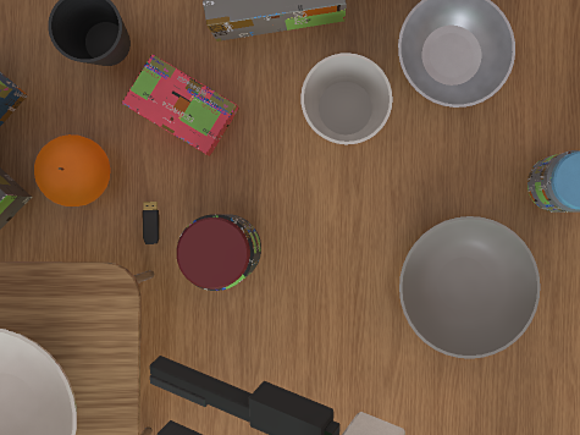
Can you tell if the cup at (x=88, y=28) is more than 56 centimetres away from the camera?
Yes.

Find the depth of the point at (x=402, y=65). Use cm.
90.0 centimetres.

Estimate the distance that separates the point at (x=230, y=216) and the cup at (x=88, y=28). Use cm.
26.9 centimetres.

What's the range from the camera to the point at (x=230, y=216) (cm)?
85.9 centimetres.

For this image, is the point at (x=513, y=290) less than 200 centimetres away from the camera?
Yes.

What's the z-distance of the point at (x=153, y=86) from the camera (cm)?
92.7 centimetres.

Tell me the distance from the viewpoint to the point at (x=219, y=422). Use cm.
95.5 centimetres.

